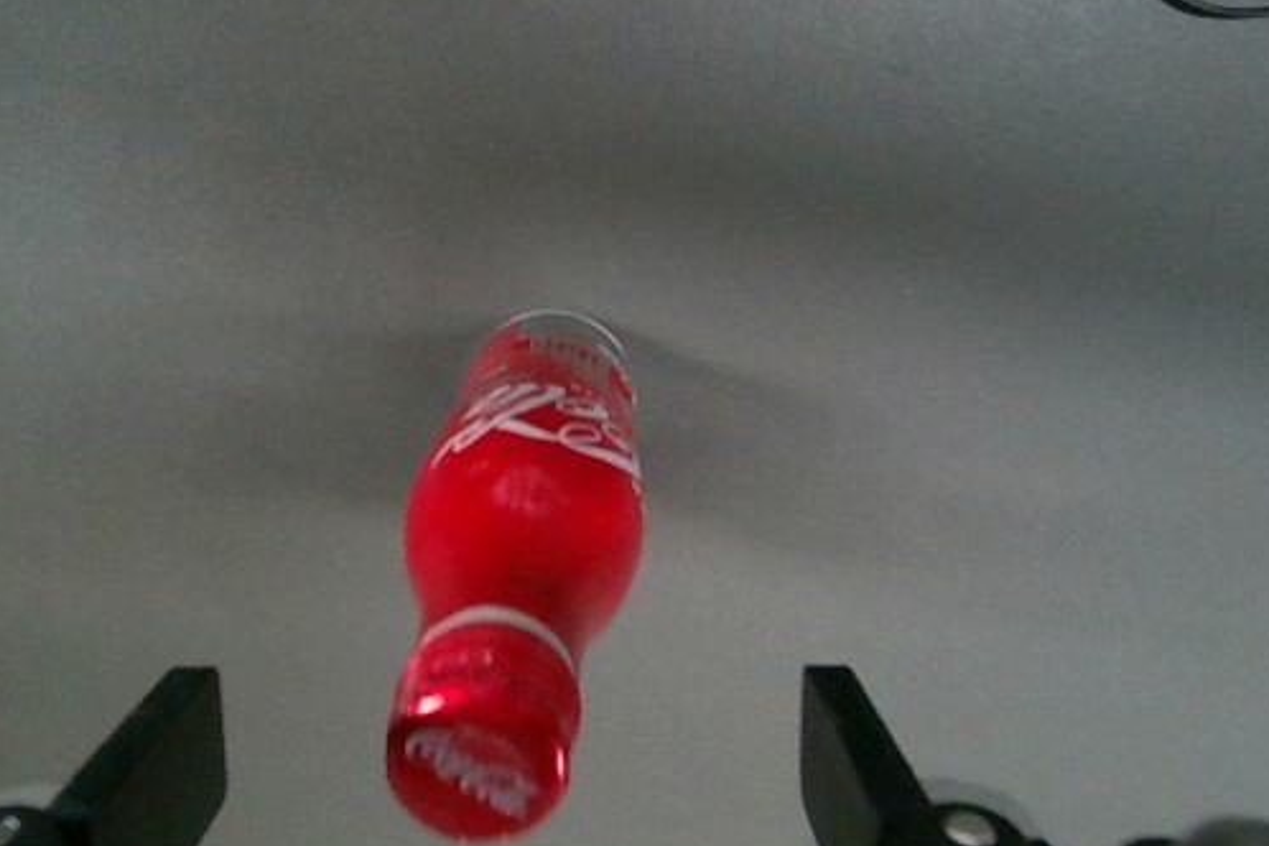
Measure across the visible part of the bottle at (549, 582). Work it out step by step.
Actual span ≈ 4.4 cm
Edges: (407, 565), (627, 592)
Span in the image = √((627 - 407)² + (592 - 565)²) = 222 px
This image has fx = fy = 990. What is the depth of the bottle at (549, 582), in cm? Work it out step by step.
Distance from the camera = focal length × actual span / span in the image = 990 × 4.4 / 222 = 19.6 cm
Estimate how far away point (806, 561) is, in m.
0.324
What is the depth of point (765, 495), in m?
0.319
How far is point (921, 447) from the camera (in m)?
0.312
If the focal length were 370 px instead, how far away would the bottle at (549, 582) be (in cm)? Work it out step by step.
Distance from the camera = focal length × actual span / span in the image = 370 × 4.4 / 222 = 7.3 cm
